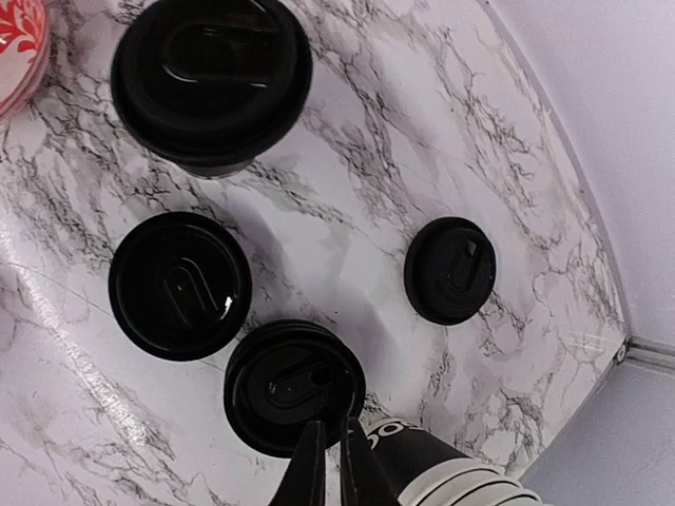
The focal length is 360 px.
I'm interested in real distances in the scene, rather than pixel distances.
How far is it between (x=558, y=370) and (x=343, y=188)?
31.8 centimetres

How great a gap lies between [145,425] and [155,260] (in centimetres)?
12.7

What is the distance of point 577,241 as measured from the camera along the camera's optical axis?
1.141ft

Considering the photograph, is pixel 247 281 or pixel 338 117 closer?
pixel 247 281

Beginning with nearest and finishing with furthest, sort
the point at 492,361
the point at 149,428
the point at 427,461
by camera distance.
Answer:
the point at 427,461, the point at 149,428, the point at 492,361

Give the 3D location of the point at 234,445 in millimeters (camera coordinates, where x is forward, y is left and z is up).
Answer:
(244, 72, -148)

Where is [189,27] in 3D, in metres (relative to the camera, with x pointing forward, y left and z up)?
(0.120, 0.056, 0.089)

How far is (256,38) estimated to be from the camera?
0.408 feet

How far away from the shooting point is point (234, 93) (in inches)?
4.91

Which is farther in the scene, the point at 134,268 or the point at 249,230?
the point at 249,230

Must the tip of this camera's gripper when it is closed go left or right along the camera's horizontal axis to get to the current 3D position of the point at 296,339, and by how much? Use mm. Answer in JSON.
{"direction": "left", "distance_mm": 21}

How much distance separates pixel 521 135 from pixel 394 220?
0.581 feet

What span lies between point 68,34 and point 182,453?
0.344 meters

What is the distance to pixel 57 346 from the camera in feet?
0.679

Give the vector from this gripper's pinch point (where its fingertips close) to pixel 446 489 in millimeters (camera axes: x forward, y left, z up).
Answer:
(70, -64, -80)

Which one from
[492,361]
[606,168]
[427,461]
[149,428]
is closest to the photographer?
[427,461]

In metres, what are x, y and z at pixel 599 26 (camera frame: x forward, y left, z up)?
(0.245, -0.271, 0.224)

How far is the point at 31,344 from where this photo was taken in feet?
0.656

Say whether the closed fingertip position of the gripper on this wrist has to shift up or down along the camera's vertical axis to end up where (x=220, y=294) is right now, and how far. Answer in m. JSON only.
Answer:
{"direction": "up", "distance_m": 0.024}

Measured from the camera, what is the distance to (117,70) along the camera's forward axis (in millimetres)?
121

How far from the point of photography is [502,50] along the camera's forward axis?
0.319 m

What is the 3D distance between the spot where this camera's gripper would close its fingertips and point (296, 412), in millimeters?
148

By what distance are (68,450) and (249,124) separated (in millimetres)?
280

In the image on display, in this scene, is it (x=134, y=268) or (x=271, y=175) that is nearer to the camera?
(x=134, y=268)

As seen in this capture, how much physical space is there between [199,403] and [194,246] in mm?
116

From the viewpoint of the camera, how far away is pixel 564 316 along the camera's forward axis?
0.342 metres

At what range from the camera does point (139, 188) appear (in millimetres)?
226
